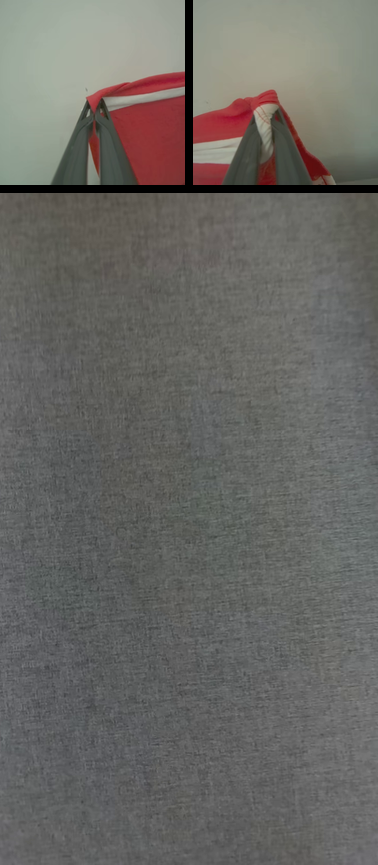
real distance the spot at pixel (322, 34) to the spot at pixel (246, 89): 21.5 centimetres
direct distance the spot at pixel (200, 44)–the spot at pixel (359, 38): 38.0 centimetres
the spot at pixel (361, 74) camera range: 25.6 centimetres
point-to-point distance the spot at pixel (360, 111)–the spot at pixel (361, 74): 9.7 centimetres
